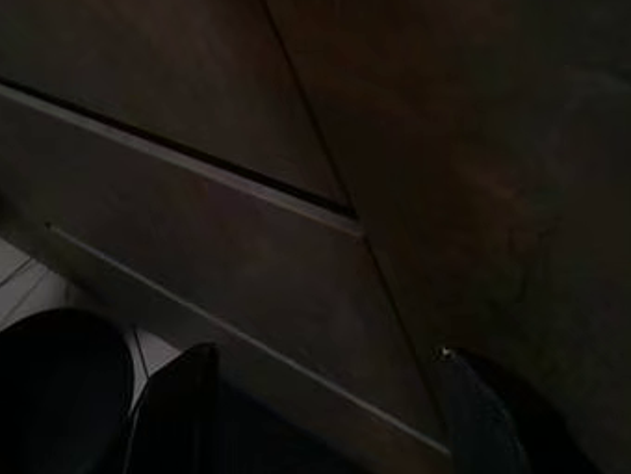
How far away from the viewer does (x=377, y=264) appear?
30.3 centimetres

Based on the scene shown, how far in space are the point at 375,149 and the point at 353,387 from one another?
30.1 cm

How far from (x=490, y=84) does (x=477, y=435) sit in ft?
0.337

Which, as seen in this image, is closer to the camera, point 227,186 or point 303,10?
point 303,10

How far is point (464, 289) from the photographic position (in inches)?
10.71

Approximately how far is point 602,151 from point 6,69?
0.343 metres

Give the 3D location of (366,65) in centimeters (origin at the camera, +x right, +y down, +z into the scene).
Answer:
(1.3, -4.5, 20.0)

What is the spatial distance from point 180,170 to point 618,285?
0.216 m

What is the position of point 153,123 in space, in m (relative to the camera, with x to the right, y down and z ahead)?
(-0.073, -0.051, 0.332)

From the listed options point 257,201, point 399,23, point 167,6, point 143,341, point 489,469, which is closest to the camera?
point 489,469

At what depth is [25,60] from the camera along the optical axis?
37.2 centimetres

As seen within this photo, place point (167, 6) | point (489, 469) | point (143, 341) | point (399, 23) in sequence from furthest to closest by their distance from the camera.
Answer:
point (143, 341)
point (167, 6)
point (399, 23)
point (489, 469)

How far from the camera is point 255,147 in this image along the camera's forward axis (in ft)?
0.934

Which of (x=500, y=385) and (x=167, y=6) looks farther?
(x=167, y=6)

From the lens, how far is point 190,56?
256 millimetres

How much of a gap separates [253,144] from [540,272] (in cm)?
11.6

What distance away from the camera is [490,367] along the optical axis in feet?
0.321

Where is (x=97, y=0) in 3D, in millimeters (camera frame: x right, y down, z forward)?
(-79, -85, 266)

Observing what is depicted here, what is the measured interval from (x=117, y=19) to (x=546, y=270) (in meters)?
0.170

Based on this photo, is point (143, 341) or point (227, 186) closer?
point (227, 186)

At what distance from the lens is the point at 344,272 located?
33.5 centimetres

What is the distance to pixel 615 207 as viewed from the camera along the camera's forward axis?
0.604ft

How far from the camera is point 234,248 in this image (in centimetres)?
40.9
